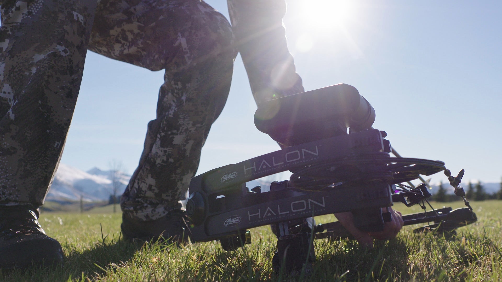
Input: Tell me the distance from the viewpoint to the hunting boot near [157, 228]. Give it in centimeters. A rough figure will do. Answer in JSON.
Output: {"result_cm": 107}
